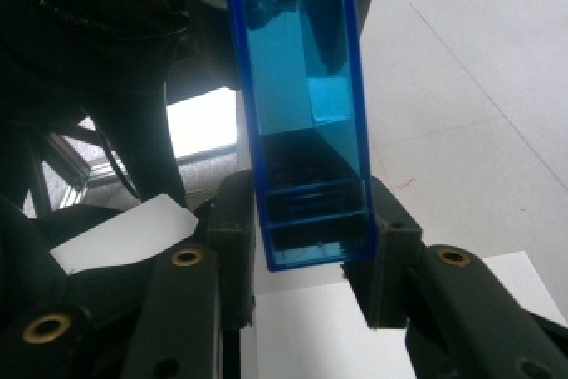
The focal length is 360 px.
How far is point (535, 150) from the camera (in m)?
0.227
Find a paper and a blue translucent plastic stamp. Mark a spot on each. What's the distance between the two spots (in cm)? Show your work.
Paper: at (127, 240), depth ≈ 28.6 cm
Blue translucent plastic stamp: at (293, 15), depth ≈ 7.7 cm
Offset across the image ≈ 14.3 cm
Depth offset = 28.6 - 7.7 = 20.9 cm
Distance = sqrt(offset across the image^2 + depth offset^2) = sqrt(14.3^2 + 20.9^2) = 25.3 cm
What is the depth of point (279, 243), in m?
0.082
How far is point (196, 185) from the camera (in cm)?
124.6
